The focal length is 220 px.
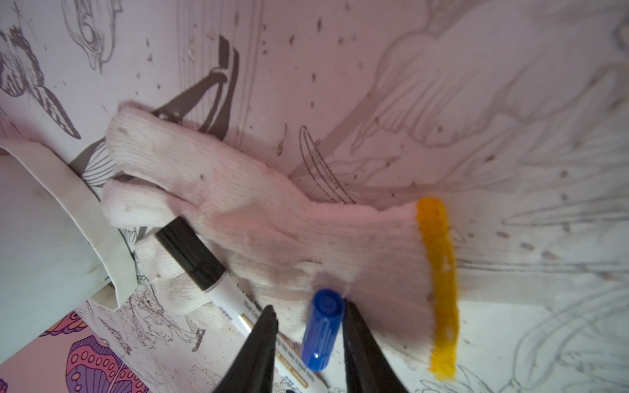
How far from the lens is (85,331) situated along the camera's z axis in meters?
0.501

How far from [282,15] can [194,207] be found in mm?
82

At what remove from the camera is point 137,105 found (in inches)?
4.25

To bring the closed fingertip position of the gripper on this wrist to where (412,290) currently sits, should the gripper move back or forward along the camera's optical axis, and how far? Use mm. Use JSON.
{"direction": "back", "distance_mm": 24}

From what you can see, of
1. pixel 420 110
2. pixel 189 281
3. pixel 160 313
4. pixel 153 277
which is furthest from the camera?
pixel 160 313

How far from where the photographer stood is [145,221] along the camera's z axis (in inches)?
5.56

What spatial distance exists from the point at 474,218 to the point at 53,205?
0.261 meters

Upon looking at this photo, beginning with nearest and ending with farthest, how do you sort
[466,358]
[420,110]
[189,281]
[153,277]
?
[420,110] → [466,358] → [189,281] → [153,277]

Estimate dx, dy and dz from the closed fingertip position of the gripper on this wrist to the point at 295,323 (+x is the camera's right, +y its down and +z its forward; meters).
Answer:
(-0.008, 0.012, 0.018)

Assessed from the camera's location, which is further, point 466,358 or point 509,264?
point 466,358

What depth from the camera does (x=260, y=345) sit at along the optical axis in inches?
2.81

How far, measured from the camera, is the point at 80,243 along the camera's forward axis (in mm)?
175

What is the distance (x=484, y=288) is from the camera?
0.071 meters

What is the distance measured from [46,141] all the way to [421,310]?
0.271m

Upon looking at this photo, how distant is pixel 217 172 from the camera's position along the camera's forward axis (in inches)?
3.69

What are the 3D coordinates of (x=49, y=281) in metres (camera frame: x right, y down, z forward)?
(-0.190, 0.061, 0.162)

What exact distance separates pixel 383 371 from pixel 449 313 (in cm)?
2.7

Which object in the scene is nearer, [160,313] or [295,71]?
[295,71]

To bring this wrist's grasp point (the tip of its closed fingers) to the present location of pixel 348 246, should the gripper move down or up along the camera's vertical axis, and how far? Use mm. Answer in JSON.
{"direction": "up", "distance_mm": 33}

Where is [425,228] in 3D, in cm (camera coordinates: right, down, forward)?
(3.2, 0.9, 6.0)

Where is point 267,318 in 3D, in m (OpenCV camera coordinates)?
(-0.016, 0.044, 0.083)

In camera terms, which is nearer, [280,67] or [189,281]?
[280,67]

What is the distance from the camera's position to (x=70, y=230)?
0.170 meters

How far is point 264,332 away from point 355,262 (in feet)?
0.127

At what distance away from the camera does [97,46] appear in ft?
0.340

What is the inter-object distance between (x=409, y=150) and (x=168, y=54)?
96mm

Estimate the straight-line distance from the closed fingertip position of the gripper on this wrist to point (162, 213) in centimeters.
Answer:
9.9
